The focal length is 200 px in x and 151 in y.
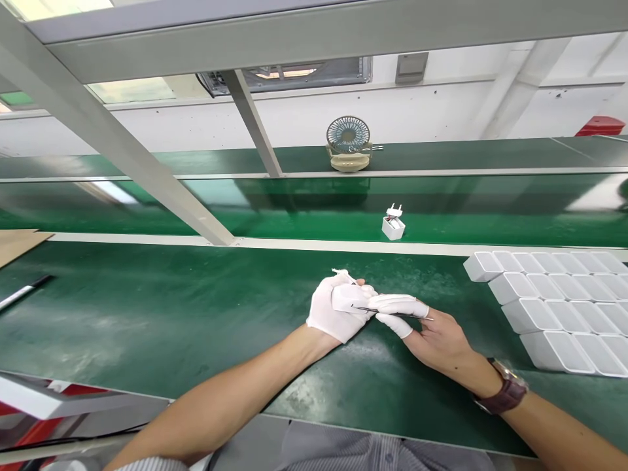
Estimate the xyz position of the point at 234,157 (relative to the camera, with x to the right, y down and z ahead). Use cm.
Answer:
(-41.9, -55.7, 116.2)

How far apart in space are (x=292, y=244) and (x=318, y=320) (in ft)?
0.888

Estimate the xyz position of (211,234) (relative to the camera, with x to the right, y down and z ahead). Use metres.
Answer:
(-0.233, -0.003, 0.503)

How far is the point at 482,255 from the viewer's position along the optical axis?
1.176ft

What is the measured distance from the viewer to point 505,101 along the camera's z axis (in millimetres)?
1385

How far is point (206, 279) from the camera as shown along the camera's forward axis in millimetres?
487

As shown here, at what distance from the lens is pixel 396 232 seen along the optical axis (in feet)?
1.531

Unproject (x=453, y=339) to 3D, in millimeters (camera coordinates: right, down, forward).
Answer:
(153, 150, 207)

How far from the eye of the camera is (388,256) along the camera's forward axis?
452mm

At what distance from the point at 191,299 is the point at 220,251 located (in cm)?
15.9

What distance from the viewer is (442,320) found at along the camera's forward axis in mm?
213

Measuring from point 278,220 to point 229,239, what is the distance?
0.496 ft

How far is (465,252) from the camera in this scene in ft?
1.444

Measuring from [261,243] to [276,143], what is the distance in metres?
2.327

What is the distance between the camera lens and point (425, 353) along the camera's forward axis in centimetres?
21.7

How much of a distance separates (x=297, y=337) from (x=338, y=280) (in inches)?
4.76

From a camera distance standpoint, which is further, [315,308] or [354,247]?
[354,247]

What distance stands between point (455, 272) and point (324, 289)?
282 millimetres

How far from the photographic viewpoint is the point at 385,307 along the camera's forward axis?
0.810 ft
